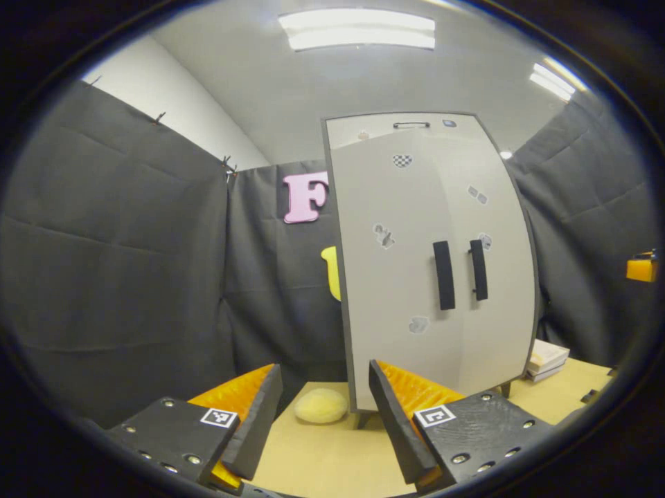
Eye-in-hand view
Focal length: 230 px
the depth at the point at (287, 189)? about 115.6 centimeters
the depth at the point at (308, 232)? about 110.3 centimeters
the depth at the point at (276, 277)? about 102.8 centimeters
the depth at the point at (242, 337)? about 86.7 centimeters
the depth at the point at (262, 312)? about 94.7 centimeters
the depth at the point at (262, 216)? about 107.7 centimeters
